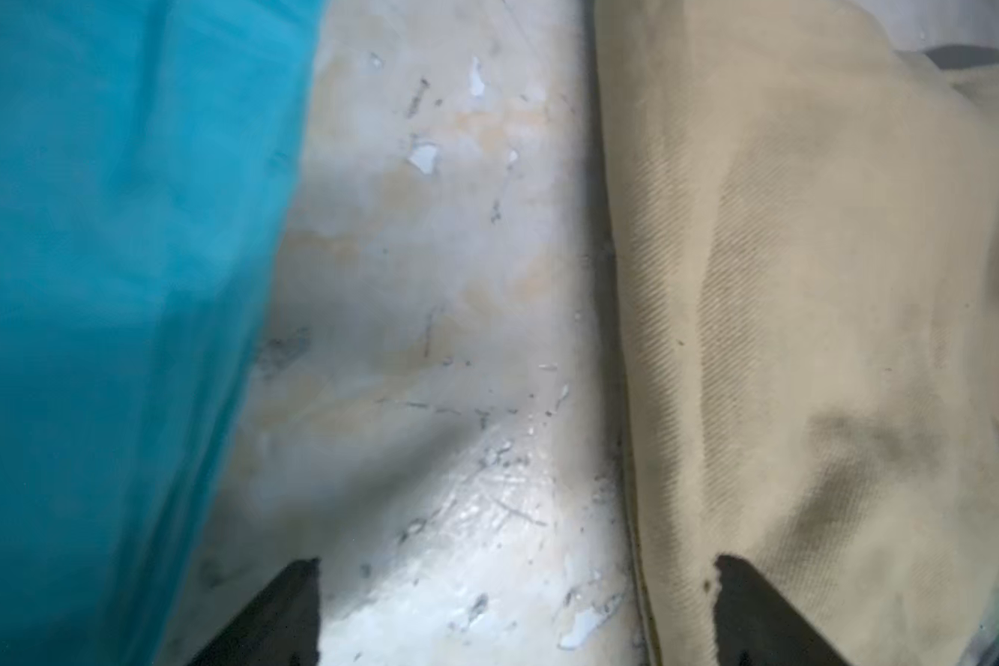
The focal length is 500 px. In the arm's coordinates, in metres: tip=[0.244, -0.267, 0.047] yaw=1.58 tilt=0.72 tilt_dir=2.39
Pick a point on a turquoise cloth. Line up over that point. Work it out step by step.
Turquoise cloth: at (79, 1)
Going straight down, the gripper lands at: (463, 516)
Error right in the image ≈ -0.067 m
Error up in the image ≈ 0.085 m
Image right, in the arm's axes = (cos(yaw), sin(yaw)) = (cos(1.58), sin(1.58)) = (-0.009, 1.000)
Image up, in the arm's axes = (-sin(yaw), cos(yaw)) = (-1.000, -0.009)
Move = error right × image right + error up × image up = -0.067 × (-0.009, 1.000) + 0.085 × (-1.000, -0.009) = (-0.084, -0.068) m
Target = tip + move = (0.244, -0.267) + (-0.084, -0.068) = (0.160, -0.335) m
Distance to move = √((-0.084)² + (-0.068)²) = 0.108 m
Lined up before moving (within 0.02 m)? 0.108 ≥ 0.02, so no
